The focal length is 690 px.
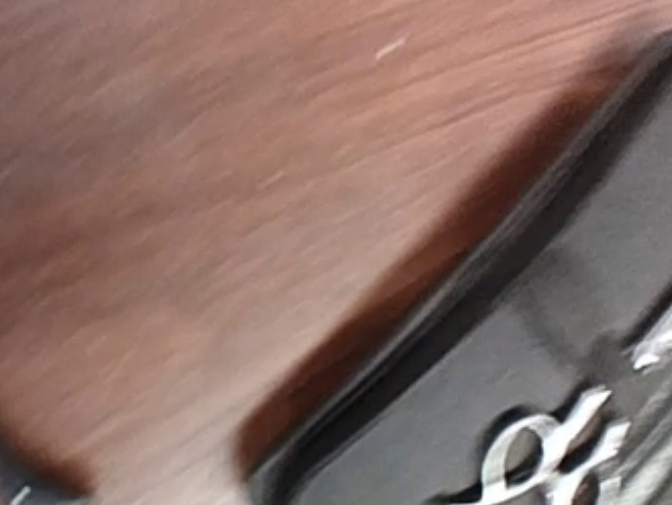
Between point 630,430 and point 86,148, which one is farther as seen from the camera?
point 630,430

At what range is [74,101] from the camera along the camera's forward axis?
0.177m

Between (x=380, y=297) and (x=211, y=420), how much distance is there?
0.061 m

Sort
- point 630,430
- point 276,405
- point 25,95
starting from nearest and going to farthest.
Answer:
point 25,95 < point 276,405 < point 630,430

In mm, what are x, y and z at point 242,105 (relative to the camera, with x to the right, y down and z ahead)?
(-26, -42, 190)

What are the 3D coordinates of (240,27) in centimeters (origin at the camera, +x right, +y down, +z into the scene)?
(-2.6, -6.5, 18.9)

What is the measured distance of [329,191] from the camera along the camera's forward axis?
0.646ft

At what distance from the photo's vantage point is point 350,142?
198 millimetres

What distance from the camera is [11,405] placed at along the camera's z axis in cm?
17.4

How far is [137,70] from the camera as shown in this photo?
182 mm

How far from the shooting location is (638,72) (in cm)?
20.8

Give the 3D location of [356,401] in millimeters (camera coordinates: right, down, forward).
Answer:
(6, 40, 181)

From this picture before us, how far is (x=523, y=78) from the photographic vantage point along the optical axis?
0.701ft

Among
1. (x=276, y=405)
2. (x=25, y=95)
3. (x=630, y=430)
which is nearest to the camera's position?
(x=25, y=95)

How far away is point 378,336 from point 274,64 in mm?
84

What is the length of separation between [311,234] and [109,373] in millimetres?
69

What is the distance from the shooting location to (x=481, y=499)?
200 mm

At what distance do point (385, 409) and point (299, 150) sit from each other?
0.076 metres

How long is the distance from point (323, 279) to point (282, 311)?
0.015 metres

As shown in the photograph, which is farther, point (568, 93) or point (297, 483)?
point (568, 93)

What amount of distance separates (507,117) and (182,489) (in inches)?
5.92

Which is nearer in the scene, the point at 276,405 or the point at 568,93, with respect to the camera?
the point at 276,405

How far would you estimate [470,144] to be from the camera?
0.209 meters
